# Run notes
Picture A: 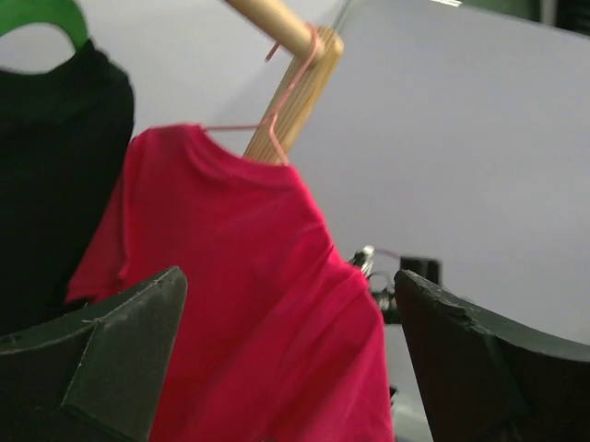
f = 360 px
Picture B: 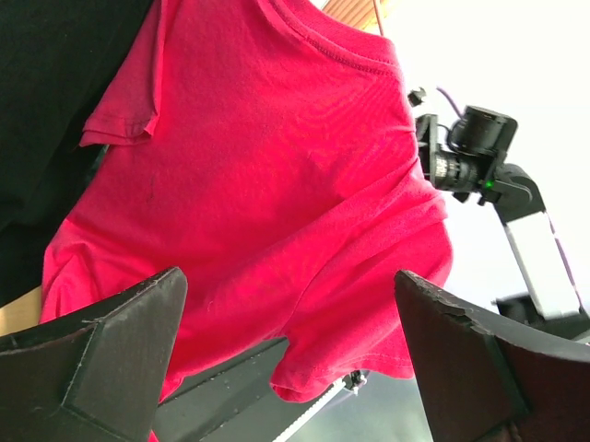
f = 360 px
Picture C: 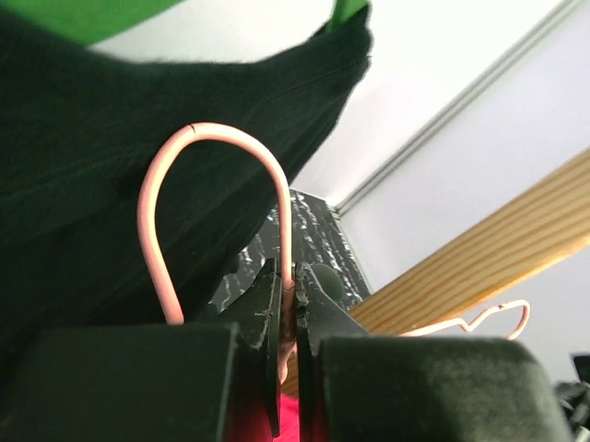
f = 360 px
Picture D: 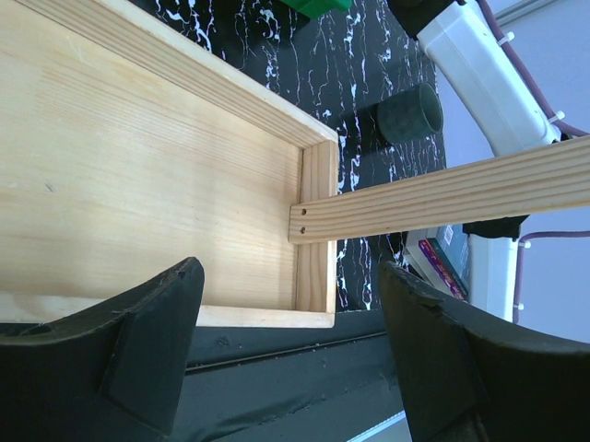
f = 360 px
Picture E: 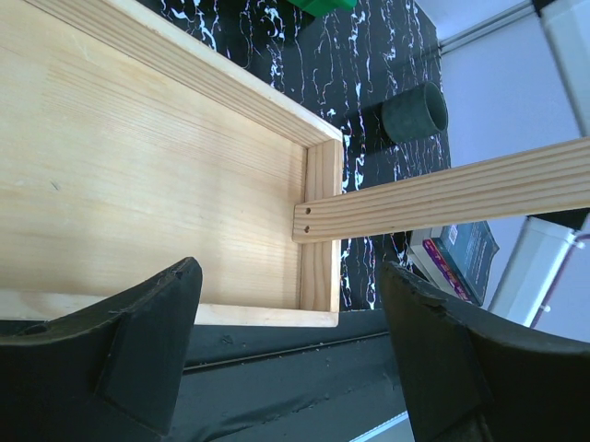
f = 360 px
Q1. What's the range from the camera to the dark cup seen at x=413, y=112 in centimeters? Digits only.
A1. 59.3

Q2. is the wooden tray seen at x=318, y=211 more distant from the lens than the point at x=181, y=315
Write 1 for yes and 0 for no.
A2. 1

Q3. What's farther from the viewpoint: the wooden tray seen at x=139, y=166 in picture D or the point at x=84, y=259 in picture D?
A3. wooden tray seen at x=139, y=166 in picture D

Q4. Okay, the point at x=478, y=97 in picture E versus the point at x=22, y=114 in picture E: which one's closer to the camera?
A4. point at x=22, y=114 in picture E

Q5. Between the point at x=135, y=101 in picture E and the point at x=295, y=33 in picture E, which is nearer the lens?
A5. point at x=135, y=101 in picture E

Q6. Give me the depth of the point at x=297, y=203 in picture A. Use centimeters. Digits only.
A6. 33.3

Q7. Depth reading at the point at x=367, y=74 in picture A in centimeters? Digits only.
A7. 106.5

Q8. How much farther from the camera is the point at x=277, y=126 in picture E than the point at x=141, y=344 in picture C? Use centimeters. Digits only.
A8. 37.9

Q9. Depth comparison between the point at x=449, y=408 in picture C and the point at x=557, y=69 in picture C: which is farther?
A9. point at x=557, y=69 in picture C

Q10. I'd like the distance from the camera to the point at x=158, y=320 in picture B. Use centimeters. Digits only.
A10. 11.6

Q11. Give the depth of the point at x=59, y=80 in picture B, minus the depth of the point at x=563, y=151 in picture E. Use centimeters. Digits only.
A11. 5.1

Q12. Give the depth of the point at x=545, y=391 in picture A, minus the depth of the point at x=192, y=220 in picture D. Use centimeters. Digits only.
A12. -27.6

